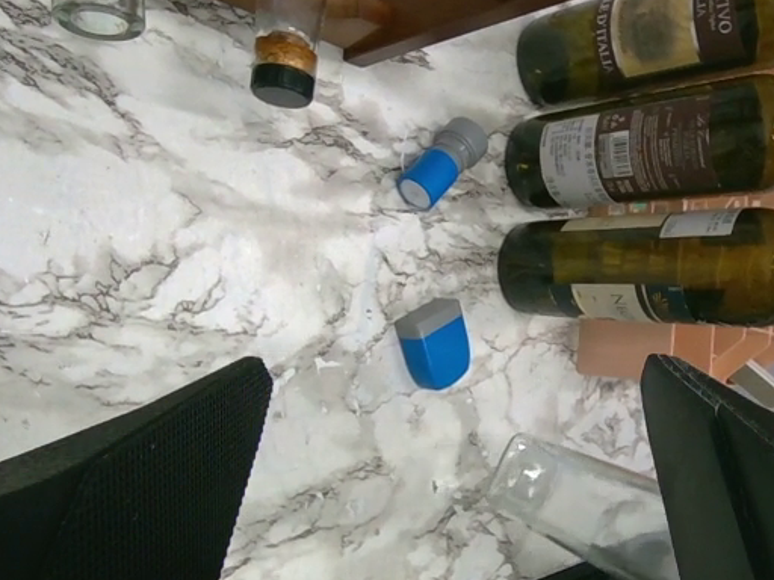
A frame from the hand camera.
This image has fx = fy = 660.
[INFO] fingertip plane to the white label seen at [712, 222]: 20.1 centimetres
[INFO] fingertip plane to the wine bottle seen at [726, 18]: 30.3 centimetres
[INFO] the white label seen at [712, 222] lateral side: right
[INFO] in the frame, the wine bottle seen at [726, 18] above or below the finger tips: above
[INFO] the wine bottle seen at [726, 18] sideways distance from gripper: right 15.9 centimetres
